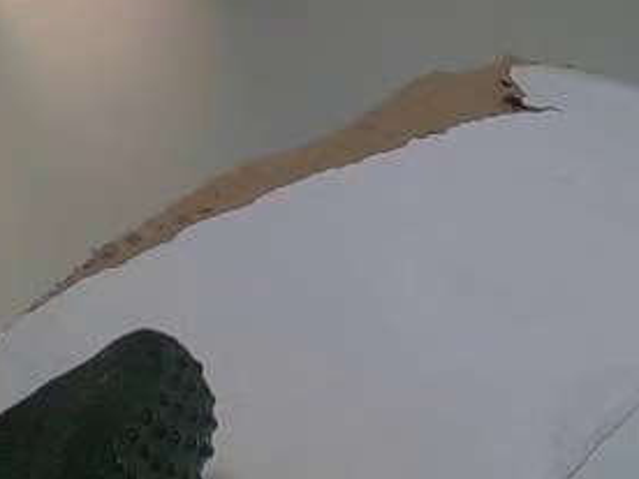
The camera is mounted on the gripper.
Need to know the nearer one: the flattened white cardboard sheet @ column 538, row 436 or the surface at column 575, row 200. Looks like the flattened white cardboard sheet @ column 538, row 436.
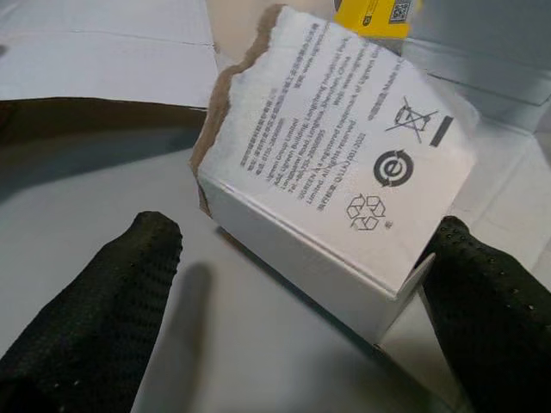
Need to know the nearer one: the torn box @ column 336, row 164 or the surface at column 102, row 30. Looks like the torn box @ column 336, row 164.
